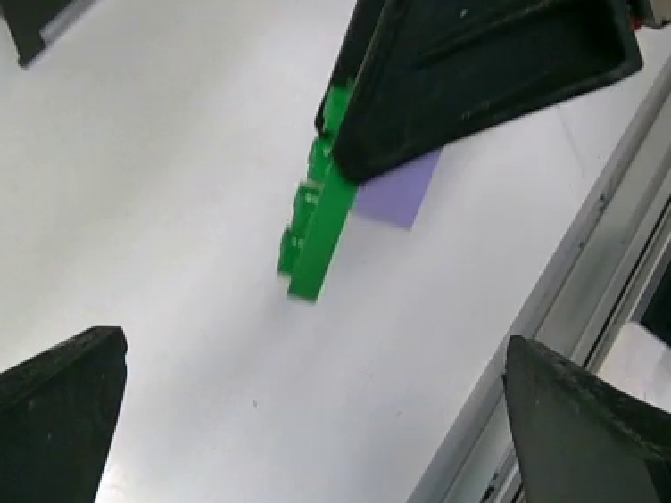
Q: Moving the gripper 10 centimetres ahead, are its fingertips left short of the green lego at <325, 197>? True or false?
A: False.
Q: Is the green lego at <325, 197> more than 3 centimetres from where the gripper's forward line would pass? True or false?
A: False.
